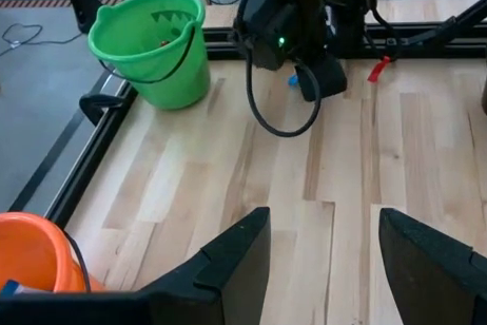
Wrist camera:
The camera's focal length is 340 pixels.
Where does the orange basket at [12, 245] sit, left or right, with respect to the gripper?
For alignment with the orange basket, the direction of travel is left.
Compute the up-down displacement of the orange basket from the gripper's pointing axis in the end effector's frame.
In the wrist camera image, the vertical offset of the orange basket from the gripper's pointing line is 13.6 centimeters down.
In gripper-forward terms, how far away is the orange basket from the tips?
The approach depth from the fingertips to the orange basket is about 19.0 centimeters.
